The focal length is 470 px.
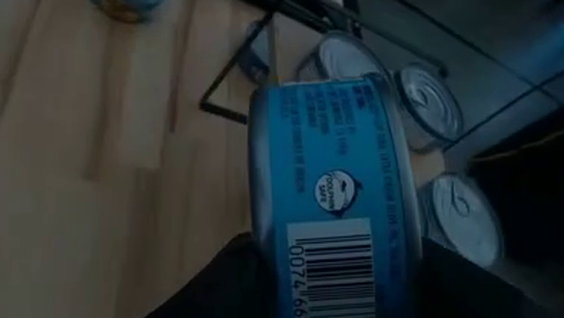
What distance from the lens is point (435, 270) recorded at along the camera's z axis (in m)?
0.09

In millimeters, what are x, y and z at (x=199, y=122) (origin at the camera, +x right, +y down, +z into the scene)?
(-88, -39, 500)

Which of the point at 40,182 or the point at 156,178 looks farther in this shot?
the point at 156,178

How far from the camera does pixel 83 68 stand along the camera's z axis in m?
0.45

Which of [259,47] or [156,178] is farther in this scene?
[259,47]

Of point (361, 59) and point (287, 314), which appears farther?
point (361, 59)

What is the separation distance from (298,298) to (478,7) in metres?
4.20

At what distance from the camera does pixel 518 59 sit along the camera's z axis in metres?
3.70

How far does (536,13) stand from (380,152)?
4.32 metres

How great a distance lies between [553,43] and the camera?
363.6 cm

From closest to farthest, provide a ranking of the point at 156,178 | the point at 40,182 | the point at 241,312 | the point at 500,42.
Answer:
the point at 241,312, the point at 40,182, the point at 156,178, the point at 500,42

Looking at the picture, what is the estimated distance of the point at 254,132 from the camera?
10.5 cm

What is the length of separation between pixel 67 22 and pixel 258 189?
0.44m

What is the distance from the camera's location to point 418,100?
1.379 feet

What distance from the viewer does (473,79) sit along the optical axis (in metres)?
3.06

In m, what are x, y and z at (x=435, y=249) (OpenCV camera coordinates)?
(0.032, 0.019, 0.095)

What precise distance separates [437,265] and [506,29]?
13.916 ft

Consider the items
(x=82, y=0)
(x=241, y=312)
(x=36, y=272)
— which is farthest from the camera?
(x=82, y=0)

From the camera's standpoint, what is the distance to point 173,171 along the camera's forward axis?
1.480 feet

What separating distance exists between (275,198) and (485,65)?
359.9 cm

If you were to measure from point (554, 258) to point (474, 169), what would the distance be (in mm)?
678

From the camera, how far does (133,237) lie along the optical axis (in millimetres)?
395

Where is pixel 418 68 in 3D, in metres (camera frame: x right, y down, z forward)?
(0.131, -0.087, 0.447)
